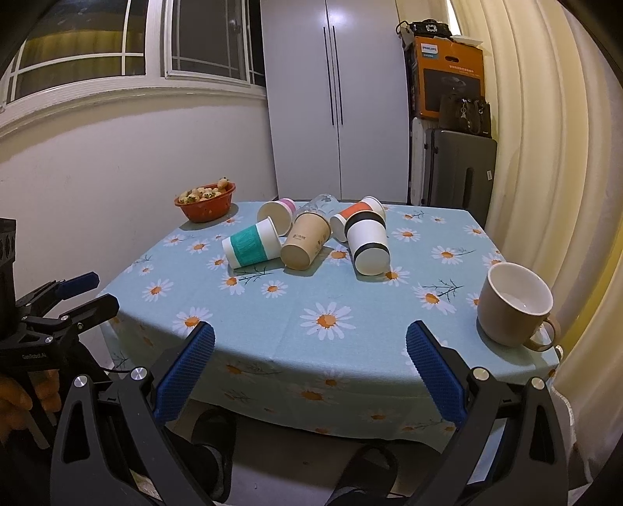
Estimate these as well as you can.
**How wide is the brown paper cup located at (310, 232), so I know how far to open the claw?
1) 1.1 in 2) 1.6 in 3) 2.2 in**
3)

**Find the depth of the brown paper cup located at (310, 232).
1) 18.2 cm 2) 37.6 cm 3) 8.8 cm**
2)

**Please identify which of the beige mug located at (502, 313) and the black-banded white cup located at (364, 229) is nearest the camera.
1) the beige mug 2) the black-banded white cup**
1)

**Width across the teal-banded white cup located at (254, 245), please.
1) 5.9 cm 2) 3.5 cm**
1)

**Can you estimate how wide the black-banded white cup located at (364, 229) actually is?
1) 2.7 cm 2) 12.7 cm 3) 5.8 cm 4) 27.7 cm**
3)

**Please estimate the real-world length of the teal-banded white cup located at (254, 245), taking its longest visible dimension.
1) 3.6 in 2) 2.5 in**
1)

